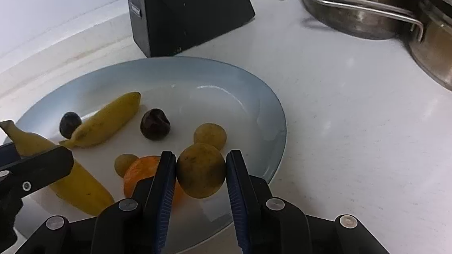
Quick check: width of the small round tan fruit located at (201, 163) in inches? Digits only.
=> 1.0
Which one is deeper in the image, the small round tan fruit located at (201, 163) or the round brown fruit located at (121, 163)?
=> round brown fruit
Which is farther away in this picture, the plate located at (195, 91) or the banana located at (97, 129)?
=> plate
